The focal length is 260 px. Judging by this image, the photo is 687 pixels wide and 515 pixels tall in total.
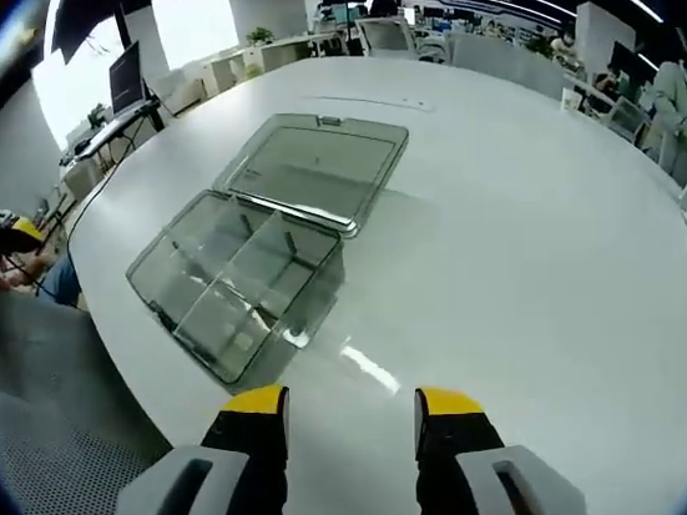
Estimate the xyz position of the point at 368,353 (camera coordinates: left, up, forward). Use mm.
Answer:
(-17, -64, 168)

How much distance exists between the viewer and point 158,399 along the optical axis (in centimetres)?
15.0

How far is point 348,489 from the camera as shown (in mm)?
111

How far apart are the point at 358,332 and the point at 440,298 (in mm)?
67

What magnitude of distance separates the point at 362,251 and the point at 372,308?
55 mm

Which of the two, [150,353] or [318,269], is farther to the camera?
[150,353]

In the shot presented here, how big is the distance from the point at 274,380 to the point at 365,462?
0.264ft

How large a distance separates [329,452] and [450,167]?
0.32m

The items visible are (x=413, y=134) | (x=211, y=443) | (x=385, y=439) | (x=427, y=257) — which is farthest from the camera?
(x=413, y=134)

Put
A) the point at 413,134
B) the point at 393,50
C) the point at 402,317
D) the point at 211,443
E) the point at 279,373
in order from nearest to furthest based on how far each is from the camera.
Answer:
the point at 211,443
the point at 279,373
the point at 402,317
the point at 413,134
the point at 393,50

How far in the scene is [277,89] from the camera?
63.0 cm

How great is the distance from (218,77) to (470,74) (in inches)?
177.01

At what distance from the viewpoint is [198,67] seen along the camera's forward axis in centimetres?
333.4

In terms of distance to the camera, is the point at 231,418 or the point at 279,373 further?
the point at 279,373

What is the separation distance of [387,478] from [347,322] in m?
0.11

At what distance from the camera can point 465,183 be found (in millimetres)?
273

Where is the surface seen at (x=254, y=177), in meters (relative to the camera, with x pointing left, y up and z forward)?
(0.087, 0.080, 0.242)

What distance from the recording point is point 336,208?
0.20m

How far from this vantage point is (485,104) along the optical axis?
468 mm

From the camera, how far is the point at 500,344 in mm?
158

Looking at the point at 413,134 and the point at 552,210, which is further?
the point at 413,134

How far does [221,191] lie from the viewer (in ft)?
0.79

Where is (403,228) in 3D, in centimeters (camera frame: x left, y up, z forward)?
(-5.5, 2.7, 23.6)
